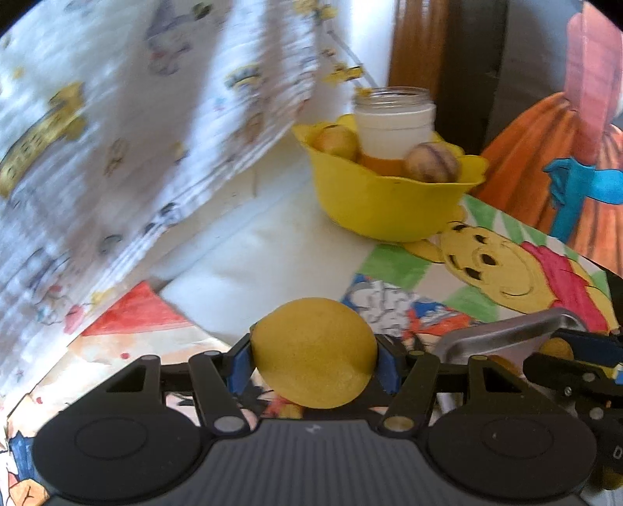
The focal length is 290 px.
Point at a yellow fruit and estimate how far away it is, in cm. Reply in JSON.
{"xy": [314, 350], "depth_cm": 11.3}
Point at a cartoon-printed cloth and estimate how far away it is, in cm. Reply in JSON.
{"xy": [132, 108], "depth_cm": 12.8}
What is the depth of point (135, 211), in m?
0.171
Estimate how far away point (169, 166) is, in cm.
18.1
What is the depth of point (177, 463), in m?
0.044
